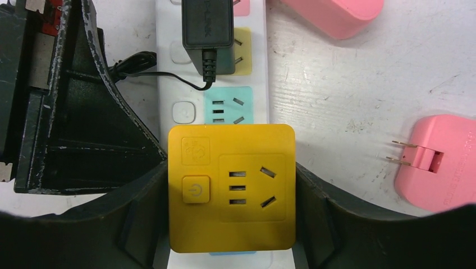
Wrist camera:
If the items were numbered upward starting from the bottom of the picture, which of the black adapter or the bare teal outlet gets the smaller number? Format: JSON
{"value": "the bare teal outlet"}

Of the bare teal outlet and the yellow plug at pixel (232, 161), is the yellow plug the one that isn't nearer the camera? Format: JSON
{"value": "no"}

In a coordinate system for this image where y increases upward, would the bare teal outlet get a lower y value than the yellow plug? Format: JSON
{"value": "no"}

